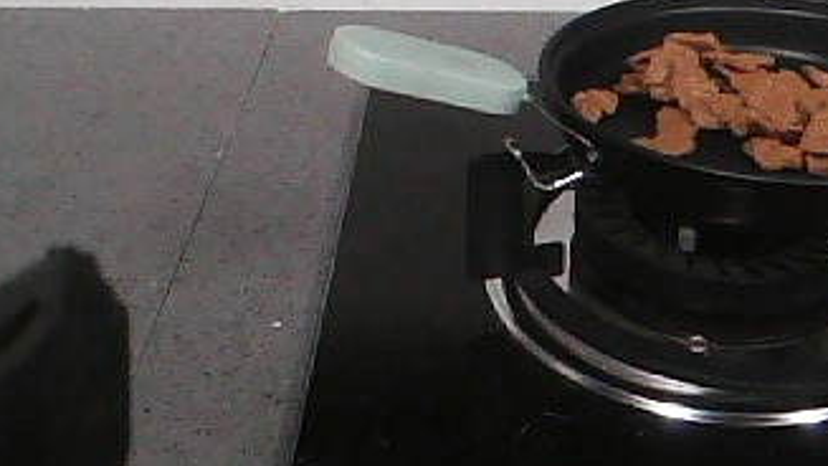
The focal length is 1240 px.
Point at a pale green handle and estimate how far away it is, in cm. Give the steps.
Pixel: (393, 62)
Edge pixels: (331, 48), (526, 93)
Size in pixels = √((526 − 331)² + (93 − 48)²) = 200 px
Physical size ≈ 6.3 cm
Distance from the camera = focal length × physical size / size in pixels = 1240 × 6.3 / 200 = 39.1 cm
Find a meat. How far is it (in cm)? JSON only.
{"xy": [809, 120], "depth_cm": 43.4}
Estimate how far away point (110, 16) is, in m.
0.700
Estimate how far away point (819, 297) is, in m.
0.423
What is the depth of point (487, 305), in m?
0.459
